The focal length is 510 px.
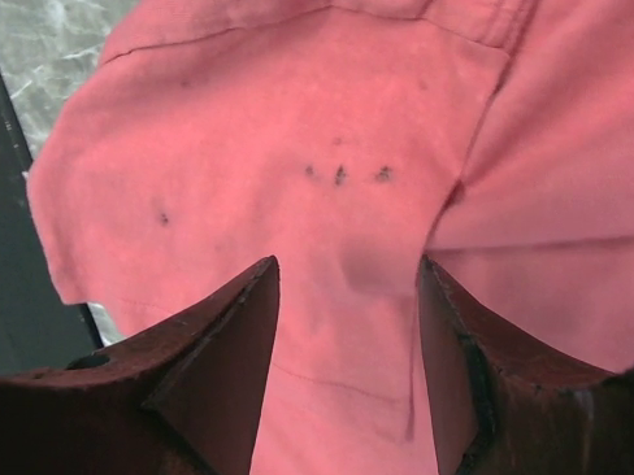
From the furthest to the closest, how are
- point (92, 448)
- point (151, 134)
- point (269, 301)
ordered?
point (151, 134)
point (269, 301)
point (92, 448)

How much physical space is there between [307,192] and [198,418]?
114mm

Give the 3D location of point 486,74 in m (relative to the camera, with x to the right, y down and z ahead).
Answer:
(0.053, -0.051, 0.153)

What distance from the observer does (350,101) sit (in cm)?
17.7

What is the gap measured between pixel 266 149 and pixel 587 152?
11.2cm

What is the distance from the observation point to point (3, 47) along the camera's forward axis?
0.805ft

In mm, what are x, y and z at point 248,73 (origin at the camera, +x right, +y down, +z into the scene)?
(-25, -61, 191)

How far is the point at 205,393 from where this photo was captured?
87mm

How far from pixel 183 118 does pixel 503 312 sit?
0.144 m

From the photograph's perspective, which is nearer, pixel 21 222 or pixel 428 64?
pixel 428 64

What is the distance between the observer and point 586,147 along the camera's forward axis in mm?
143

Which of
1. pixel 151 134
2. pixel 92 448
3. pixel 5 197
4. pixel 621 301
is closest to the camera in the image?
pixel 92 448

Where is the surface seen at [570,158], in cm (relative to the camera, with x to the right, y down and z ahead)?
(7.6, -2.3, 14.5)

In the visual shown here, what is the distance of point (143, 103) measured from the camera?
0.671ft

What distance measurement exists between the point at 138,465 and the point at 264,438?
205 millimetres

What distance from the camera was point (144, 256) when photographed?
24.8cm

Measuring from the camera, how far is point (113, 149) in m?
0.222

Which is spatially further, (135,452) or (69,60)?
(69,60)

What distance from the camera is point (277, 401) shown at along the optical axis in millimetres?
246

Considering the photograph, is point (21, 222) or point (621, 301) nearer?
point (621, 301)

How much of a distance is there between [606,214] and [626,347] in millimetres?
53

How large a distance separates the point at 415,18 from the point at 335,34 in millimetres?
28

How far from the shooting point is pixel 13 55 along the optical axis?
24.4 centimetres
